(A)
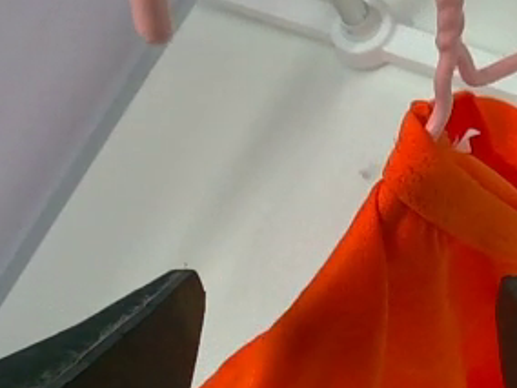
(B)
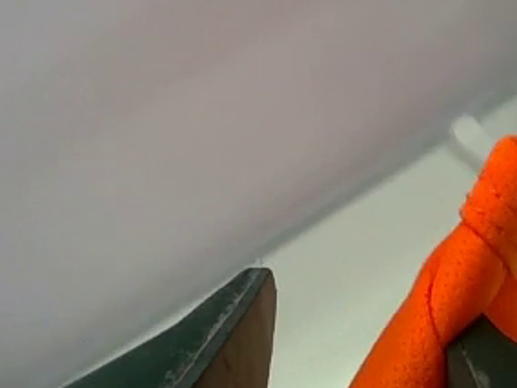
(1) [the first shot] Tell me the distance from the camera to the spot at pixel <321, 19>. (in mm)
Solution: Its depth is about 640 mm.
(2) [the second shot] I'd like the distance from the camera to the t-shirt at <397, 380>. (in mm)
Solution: Estimated at 111 mm.
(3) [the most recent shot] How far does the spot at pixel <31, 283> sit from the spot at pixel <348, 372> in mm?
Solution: That's roughly 318 mm.
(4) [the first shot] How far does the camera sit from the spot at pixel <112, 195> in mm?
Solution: The spot at pixel <112, 195> sits about 712 mm away.
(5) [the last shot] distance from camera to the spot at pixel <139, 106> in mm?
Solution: I'd say 646 mm.
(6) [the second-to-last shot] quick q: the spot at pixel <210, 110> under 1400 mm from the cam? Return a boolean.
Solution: true
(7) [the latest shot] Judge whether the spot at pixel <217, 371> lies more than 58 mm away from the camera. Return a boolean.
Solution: true
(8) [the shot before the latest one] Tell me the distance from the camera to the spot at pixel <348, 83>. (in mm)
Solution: Roughly 632 mm.
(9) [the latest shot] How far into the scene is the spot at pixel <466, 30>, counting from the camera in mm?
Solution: It's roughly 707 mm from the lens.
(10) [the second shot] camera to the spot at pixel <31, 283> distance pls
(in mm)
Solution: 722 mm or so.
